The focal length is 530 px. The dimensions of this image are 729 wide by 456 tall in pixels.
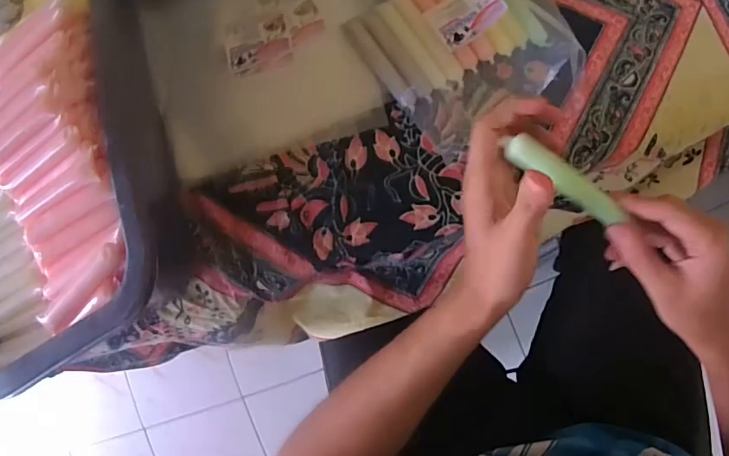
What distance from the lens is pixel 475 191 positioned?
323 millimetres

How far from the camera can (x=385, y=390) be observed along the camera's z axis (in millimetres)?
368

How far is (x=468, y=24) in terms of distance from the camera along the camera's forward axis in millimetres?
431

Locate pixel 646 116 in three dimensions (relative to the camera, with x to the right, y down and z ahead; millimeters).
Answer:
(243, -98, 409)

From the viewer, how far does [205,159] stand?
0.474 m

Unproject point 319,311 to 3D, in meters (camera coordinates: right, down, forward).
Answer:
(-0.049, 0.089, 0.566)

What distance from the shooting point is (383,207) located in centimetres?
43.9

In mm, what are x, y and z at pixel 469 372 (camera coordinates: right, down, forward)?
(127, 180, 636)

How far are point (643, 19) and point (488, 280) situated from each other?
309 mm

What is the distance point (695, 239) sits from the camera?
291 mm

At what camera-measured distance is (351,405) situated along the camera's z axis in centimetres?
37.5

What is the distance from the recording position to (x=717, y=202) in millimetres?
880

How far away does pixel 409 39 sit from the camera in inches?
17.72
